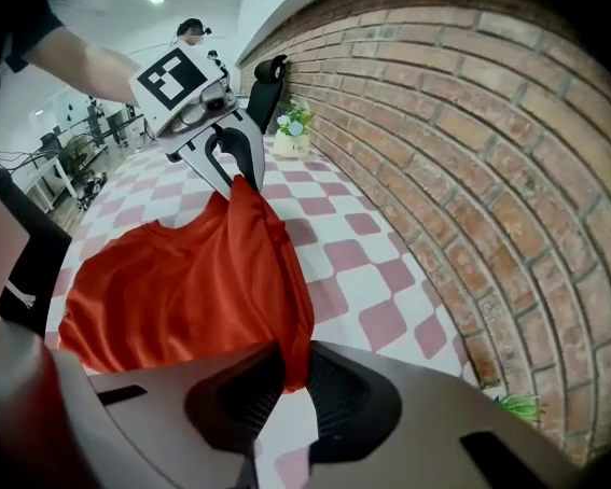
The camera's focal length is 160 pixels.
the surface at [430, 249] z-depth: 30.4 cm
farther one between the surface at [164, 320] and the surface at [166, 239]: The surface at [166, 239]
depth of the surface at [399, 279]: 29.1 cm
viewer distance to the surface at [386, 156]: 36.9 cm
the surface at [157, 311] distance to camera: 14.5 cm
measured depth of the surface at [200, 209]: 30.4 cm
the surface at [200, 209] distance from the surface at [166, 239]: 10.5 cm
